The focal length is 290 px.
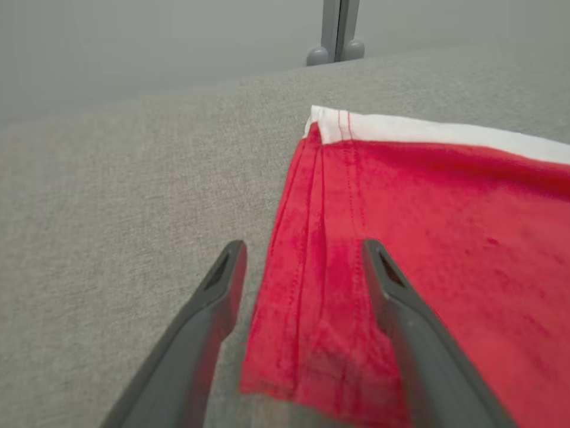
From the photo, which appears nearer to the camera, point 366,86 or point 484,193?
point 484,193

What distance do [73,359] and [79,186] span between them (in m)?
0.092

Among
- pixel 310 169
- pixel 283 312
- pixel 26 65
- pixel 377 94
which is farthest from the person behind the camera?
pixel 26 65

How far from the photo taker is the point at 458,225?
12.9 cm

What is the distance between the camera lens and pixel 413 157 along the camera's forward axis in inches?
5.88

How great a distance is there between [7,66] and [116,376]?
0.494m

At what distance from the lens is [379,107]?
0.650ft

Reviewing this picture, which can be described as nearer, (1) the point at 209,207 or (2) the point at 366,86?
(1) the point at 209,207

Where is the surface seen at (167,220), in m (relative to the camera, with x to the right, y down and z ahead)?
(-0.056, 0.004, 0.145)

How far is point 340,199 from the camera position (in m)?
0.140

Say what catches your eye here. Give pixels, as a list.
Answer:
- red hem (312, 308)

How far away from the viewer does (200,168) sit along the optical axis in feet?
0.546

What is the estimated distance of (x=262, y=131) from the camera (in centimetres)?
18.4

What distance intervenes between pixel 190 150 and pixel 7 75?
0.420 m

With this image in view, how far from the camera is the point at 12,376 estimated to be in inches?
4.22

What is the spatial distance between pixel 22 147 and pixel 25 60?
0.322m

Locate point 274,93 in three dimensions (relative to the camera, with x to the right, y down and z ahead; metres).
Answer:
(-0.007, -0.086, 0.212)

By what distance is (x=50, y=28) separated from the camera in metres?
0.384
